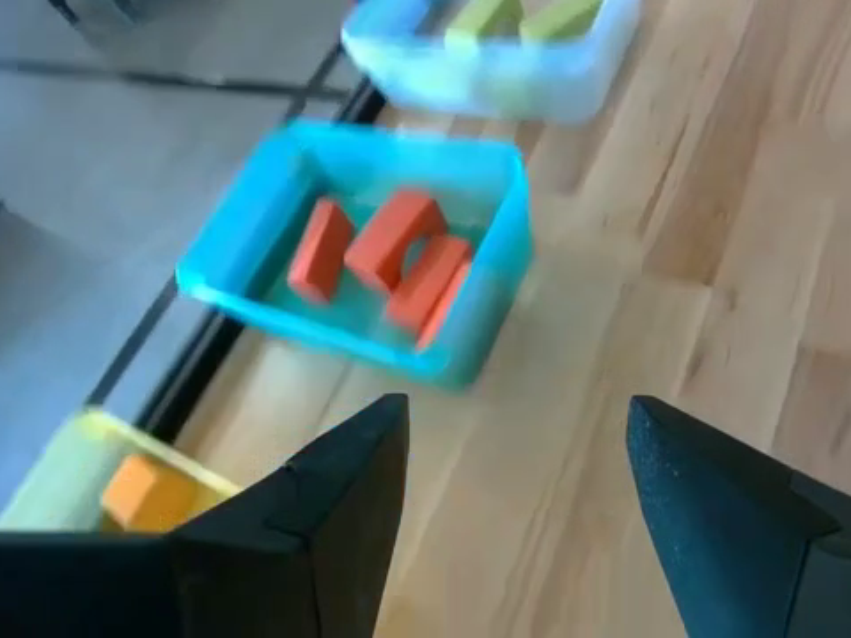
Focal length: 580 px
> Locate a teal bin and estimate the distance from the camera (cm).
(x=490, y=266), 28.3 centimetres
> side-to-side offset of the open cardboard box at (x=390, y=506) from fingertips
I'd need a view that shows the open cardboard box, and this one doesn't.
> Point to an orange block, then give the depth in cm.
(x=135, y=488), 31.1 centimetres
